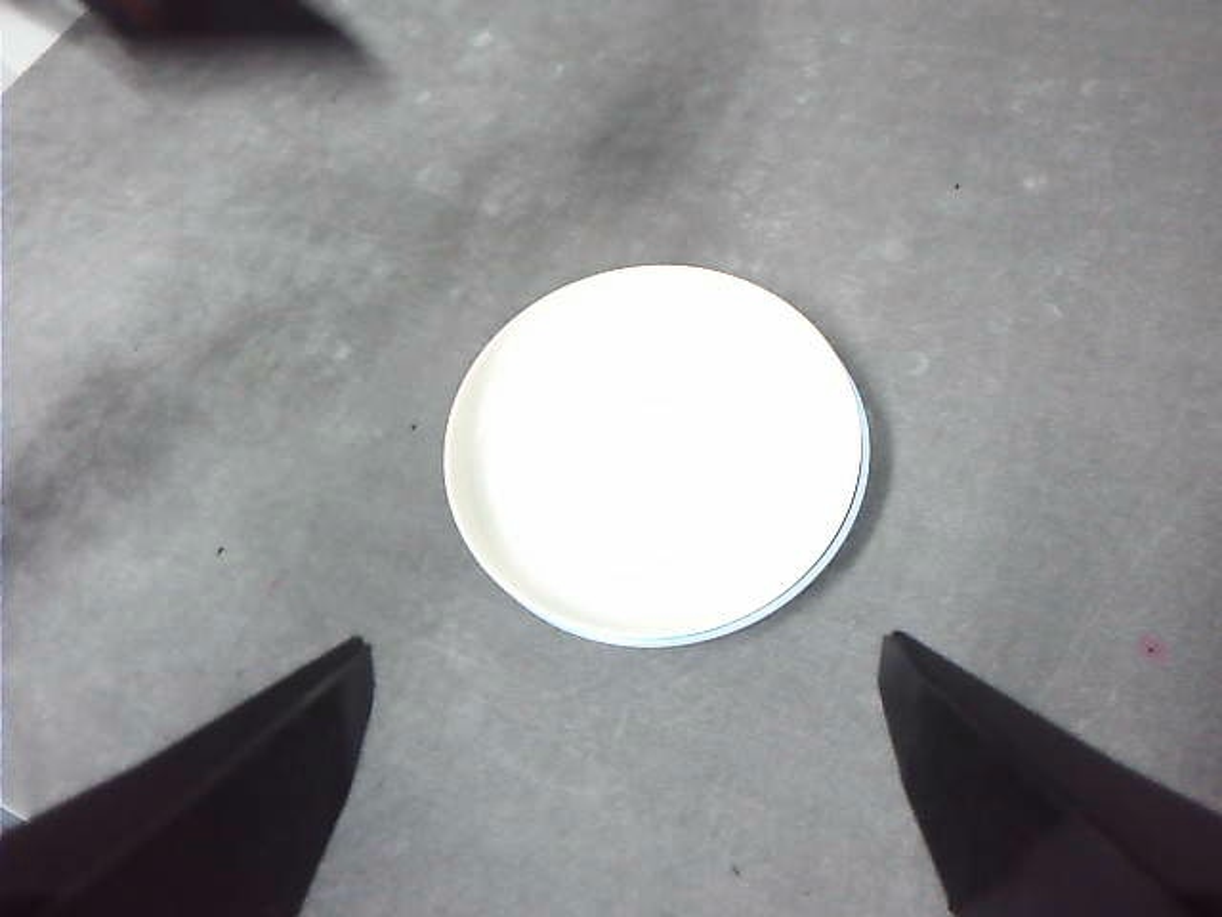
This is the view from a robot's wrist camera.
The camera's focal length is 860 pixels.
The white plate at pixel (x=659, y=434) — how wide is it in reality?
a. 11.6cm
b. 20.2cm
b
